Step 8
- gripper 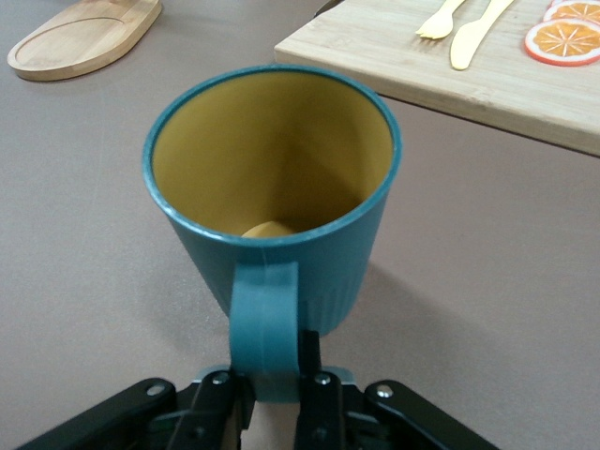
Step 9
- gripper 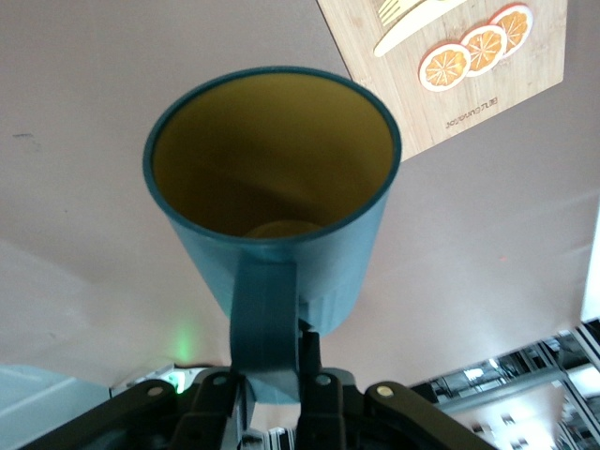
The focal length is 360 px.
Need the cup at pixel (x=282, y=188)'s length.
~10.4 centimeters.

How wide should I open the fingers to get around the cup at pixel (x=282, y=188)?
~7.1 centimeters.

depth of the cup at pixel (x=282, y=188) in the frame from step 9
~17.4 centimeters.

